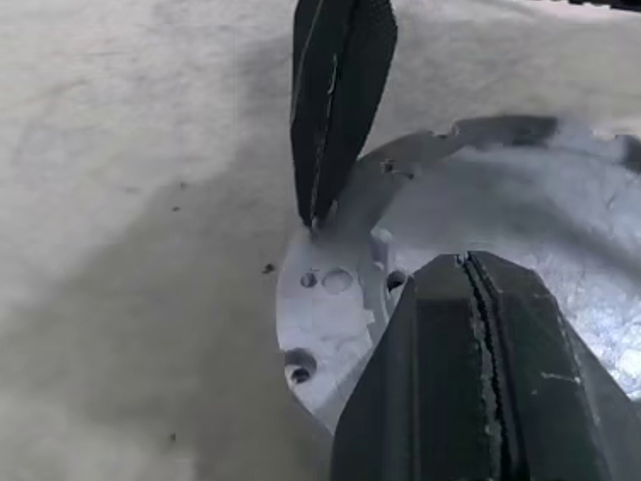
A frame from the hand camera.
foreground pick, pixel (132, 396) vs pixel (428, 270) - pixel (428, 270)
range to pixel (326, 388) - 102 millimeters
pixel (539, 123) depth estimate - 132 millimeters
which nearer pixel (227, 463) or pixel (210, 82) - pixel (227, 463)
